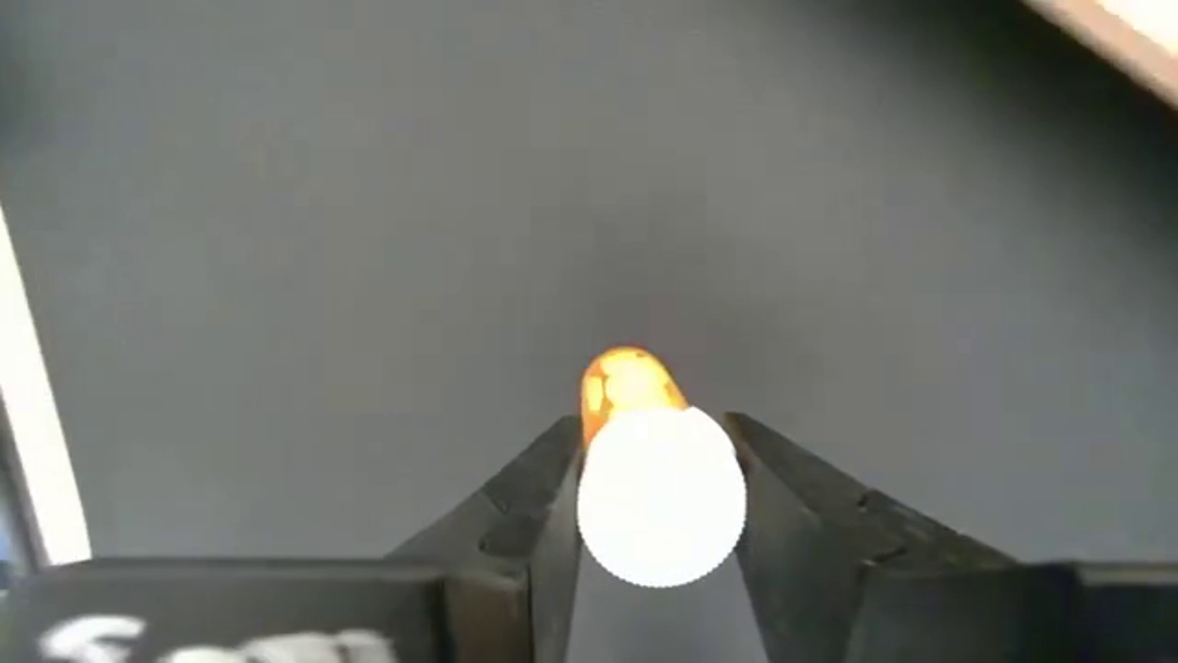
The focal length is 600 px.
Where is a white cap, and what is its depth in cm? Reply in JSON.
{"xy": [663, 496], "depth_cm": 8.7}
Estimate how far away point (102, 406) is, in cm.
20.6
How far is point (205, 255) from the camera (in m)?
0.19
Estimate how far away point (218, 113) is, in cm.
18.3
